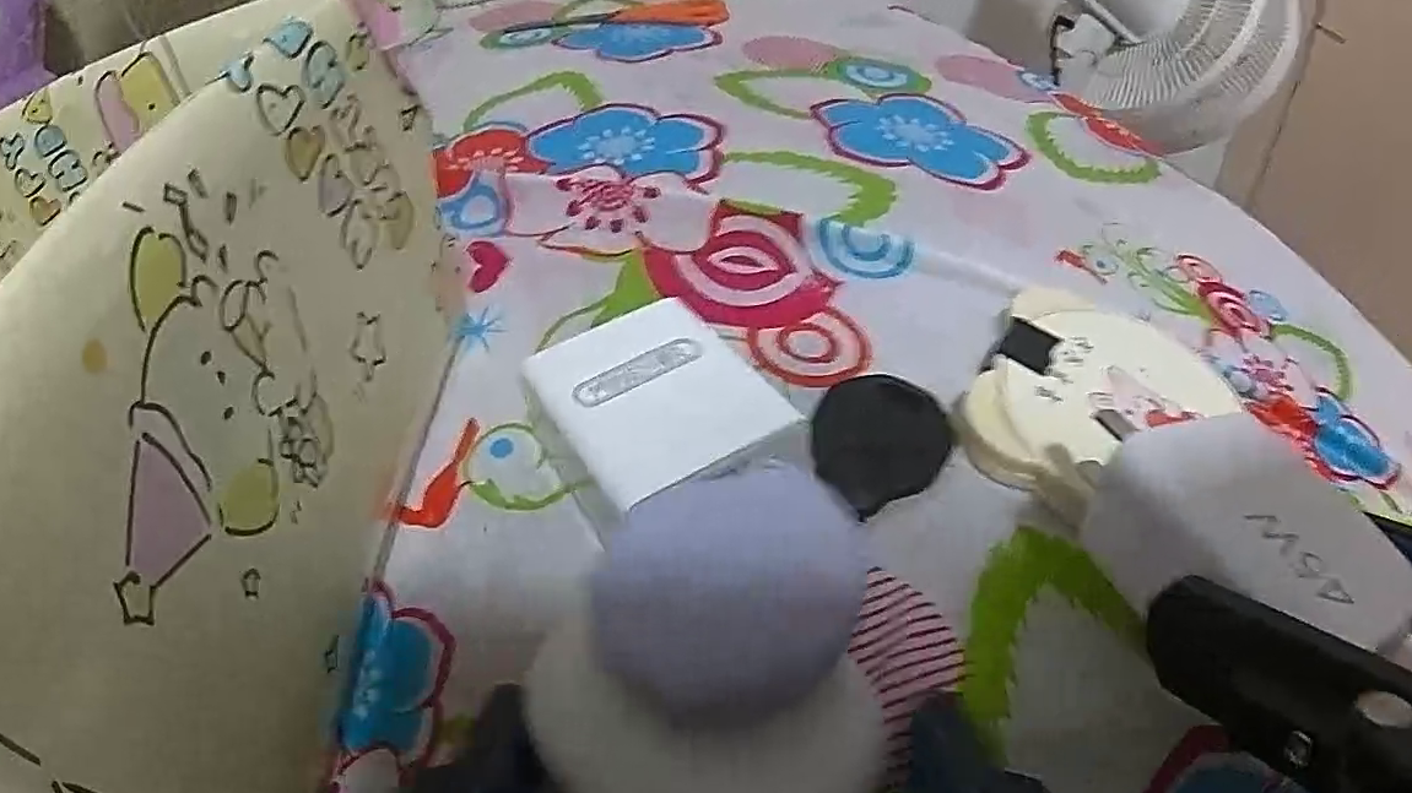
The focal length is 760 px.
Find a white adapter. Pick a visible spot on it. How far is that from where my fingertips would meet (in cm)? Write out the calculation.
Where the fingertips would meet: at (715, 702), depth: about 13.1 cm
White adapter: at (660, 411), depth: about 13.5 cm
Forward = object depth - fingertip depth = 13.5 - 13.1 = 0.4 cm
Right of the fingertips: about -1.0 cm
Down from the fingertips: about -5.2 cm
Straight-line distance = sqrt(forward^2 + right^2 + down^2) = sqrt(0.4^2 + (-1.0)^2 + (-5.2)^2) = 5.3 cm
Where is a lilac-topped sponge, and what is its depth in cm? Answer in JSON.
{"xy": [723, 617], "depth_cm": 9.5}
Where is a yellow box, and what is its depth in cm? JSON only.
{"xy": [135, 411], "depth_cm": 6.5}
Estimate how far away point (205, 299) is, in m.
0.077
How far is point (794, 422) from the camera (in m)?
0.134
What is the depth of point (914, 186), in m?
0.230
